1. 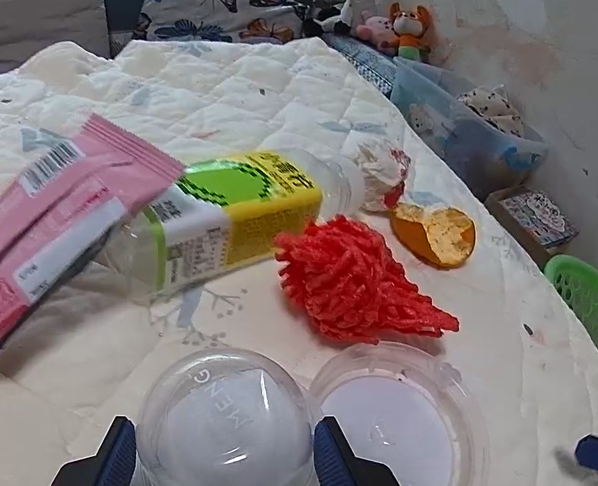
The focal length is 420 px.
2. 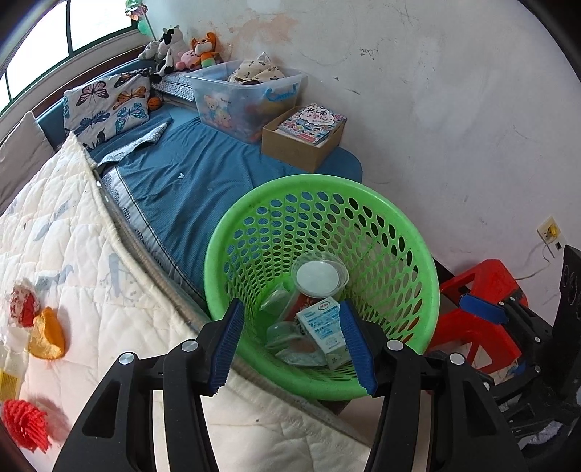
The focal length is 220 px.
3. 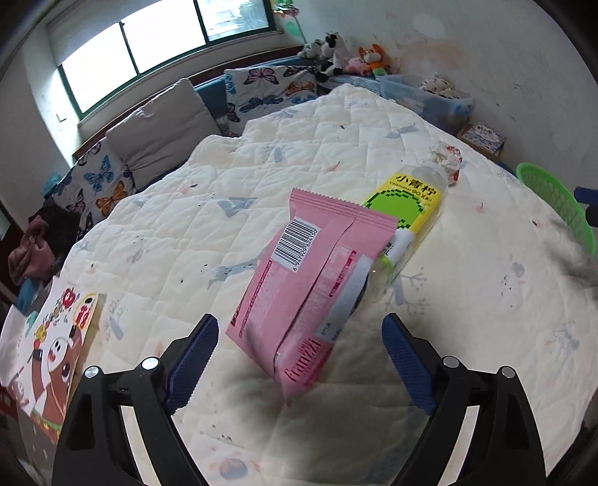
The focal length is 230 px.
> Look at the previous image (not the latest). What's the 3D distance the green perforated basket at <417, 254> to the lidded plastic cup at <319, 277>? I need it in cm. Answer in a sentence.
In the real scene, the green perforated basket at <417, 254> and the lidded plastic cup at <319, 277> are separated by 17.5 cm, point to point.
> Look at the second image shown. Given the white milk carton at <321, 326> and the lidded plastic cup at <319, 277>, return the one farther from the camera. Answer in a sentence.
Given the white milk carton at <321, 326> and the lidded plastic cup at <319, 277>, the farther one from the lens is the lidded plastic cup.
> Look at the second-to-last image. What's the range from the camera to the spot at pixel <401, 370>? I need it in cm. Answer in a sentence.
The distance from the camera to the spot at pixel <401, 370> comes out to 6.1 cm.
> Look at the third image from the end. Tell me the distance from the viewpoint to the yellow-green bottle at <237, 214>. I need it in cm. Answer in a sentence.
The camera sees the yellow-green bottle at <237, 214> at a depth of 19.4 cm.
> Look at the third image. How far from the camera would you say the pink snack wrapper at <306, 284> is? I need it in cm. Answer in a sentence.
The distance from the camera to the pink snack wrapper at <306, 284> is 12.9 cm.
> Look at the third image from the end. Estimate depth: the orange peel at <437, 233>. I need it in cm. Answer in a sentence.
Along the camera's viewing axis, the orange peel at <437, 233> is 29.0 cm out.
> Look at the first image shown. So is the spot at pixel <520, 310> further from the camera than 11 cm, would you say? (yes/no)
yes
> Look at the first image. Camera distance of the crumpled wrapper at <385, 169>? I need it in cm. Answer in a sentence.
From the lens, the crumpled wrapper at <385, 169> is about 27.5 cm away.
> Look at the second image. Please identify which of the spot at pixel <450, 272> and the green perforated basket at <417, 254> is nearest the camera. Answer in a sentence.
Comparing the spot at pixel <450, 272> with the green perforated basket at <417, 254>, the nearer to the camera is the green perforated basket at <417, 254>.
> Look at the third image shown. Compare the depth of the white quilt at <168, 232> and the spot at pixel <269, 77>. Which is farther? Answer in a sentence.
Of the white quilt at <168, 232> and the spot at pixel <269, 77>, the one sitting further away is the spot at pixel <269, 77>.
